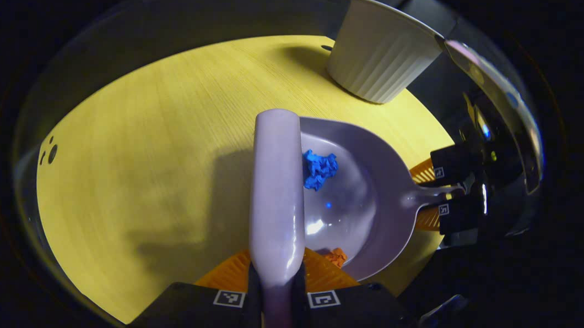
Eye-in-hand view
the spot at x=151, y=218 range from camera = 137 mm.
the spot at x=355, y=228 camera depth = 197 mm.
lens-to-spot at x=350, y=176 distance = 220 mm.
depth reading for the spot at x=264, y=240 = 96 mm.
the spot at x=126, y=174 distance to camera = 145 mm.
